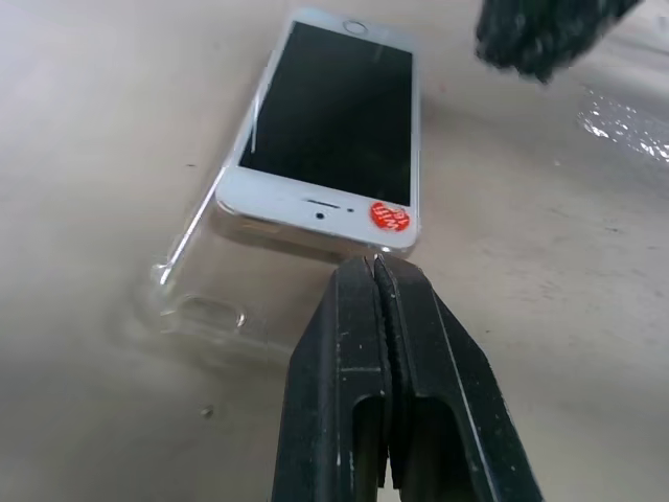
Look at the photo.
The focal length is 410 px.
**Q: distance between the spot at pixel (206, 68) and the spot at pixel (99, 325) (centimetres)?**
10.9 cm

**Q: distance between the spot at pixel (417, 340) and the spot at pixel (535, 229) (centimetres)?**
9.8 cm

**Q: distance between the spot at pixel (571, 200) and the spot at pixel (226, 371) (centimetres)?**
13.7 cm

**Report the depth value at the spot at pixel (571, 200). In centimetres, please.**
15.4 cm

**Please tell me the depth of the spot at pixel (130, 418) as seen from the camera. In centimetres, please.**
8.5 cm

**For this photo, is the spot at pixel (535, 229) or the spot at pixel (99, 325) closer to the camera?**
the spot at pixel (99, 325)

